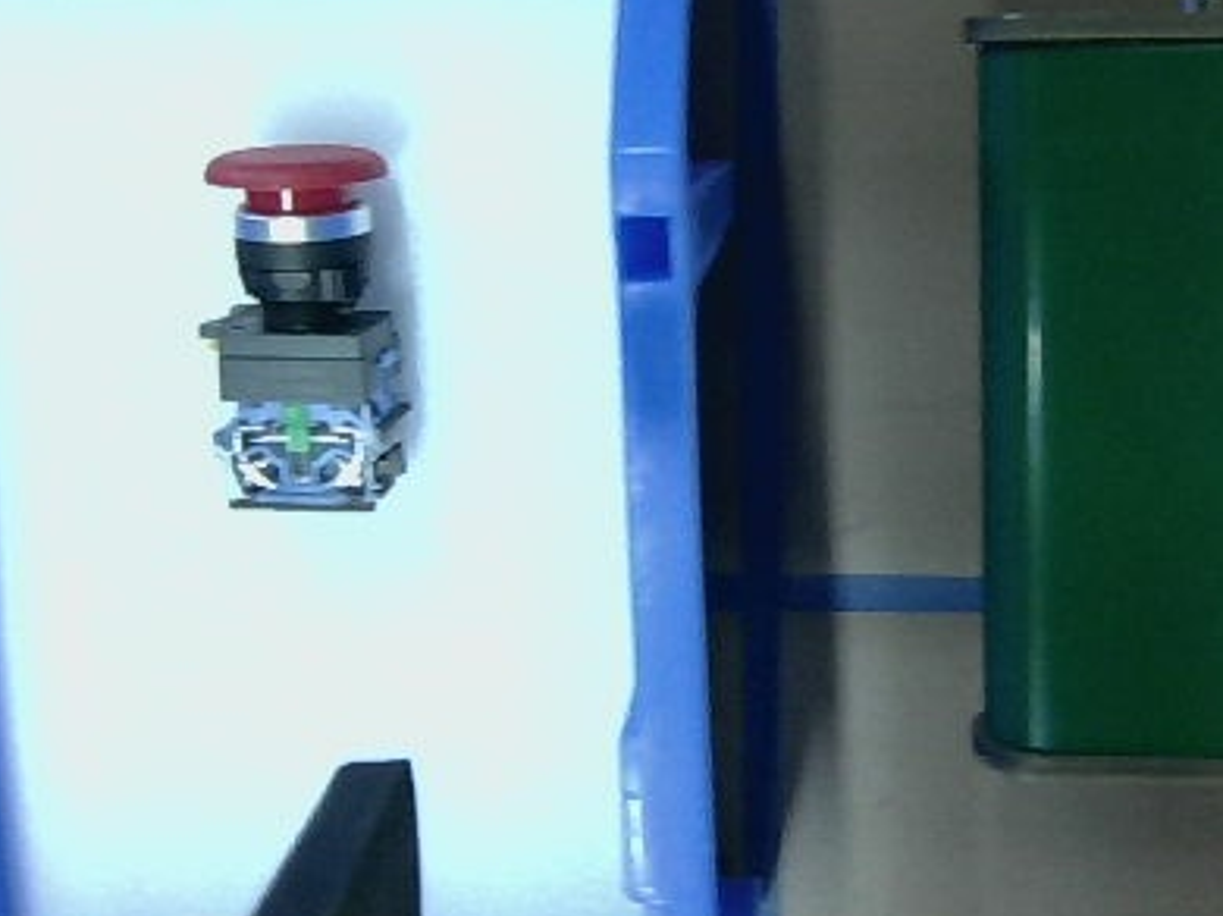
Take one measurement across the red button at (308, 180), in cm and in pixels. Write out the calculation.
True size ~ 3.3 cm
Endpoints: (208, 180), (368, 180)
Size in the image = 368 - 208 = 160 px
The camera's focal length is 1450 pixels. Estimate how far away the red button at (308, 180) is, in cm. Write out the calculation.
Distance = focal length * true size / size in the image = 1450 * 3.3 / 160 = 29.9 cm
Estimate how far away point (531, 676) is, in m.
0.349
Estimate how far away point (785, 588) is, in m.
0.377
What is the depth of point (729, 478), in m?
0.373
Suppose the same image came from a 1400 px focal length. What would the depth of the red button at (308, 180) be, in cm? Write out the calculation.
Distance = focal length * true size / size in the image = 1400 * 3.3 / 160 = 28.9 cm
